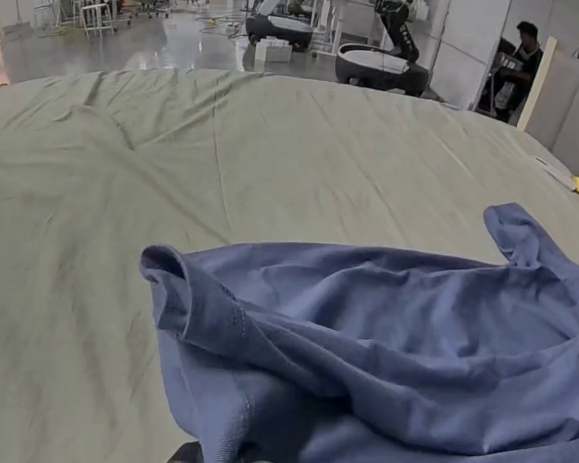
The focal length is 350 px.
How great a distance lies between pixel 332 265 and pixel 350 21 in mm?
5151

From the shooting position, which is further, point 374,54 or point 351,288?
point 374,54

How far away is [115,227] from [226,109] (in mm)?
386

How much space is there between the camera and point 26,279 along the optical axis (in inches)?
10.39

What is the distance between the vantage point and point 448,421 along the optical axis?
199 mm

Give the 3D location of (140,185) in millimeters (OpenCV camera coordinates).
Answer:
(-178, -61, 405)

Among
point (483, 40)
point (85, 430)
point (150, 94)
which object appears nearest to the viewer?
point (85, 430)

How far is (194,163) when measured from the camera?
46.8 cm

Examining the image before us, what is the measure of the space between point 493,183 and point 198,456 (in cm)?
73.8

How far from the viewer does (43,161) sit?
42.5 centimetres

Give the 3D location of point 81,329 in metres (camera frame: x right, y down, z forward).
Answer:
(-0.165, 0.075, 0.240)

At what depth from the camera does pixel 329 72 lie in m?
3.174

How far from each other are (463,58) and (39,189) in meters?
3.312

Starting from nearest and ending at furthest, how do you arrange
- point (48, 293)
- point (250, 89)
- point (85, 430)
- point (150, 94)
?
point (85, 430) → point (48, 293) → point (150, 94) → point (250, 89)

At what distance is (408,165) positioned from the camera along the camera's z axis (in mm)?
600

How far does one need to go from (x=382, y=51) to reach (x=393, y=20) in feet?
0.912

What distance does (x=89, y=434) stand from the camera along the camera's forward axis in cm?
18.0

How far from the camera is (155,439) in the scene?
0.191m

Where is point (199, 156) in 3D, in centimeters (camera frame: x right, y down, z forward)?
(-12.3, -10.9, 48.5)

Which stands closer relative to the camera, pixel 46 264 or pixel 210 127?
pixel 46 264

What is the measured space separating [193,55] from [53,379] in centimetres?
370.6

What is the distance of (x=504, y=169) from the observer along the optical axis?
2.418ft

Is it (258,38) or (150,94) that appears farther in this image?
(258,38)
